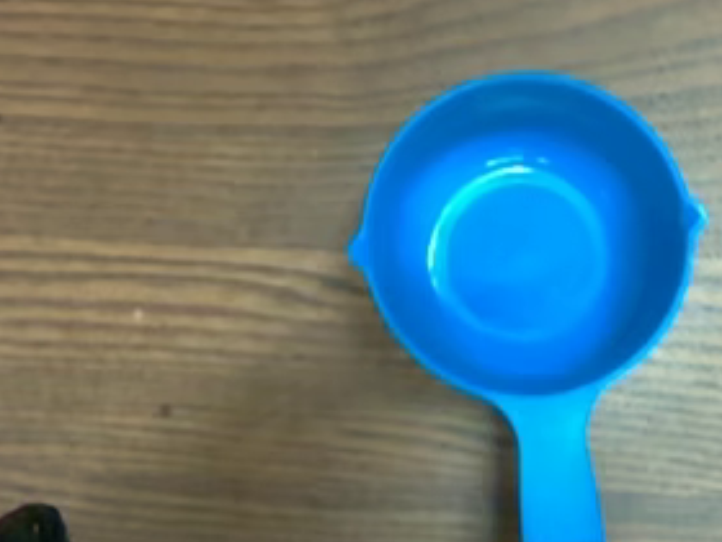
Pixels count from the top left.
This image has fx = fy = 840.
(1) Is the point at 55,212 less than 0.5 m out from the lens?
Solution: Yes.
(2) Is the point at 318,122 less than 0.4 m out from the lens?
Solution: Yes.
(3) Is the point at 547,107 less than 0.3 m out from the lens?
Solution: Yes.
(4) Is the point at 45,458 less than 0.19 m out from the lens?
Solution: No.
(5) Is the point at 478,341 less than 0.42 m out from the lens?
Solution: Yes.
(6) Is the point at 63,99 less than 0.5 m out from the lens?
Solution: Yes.
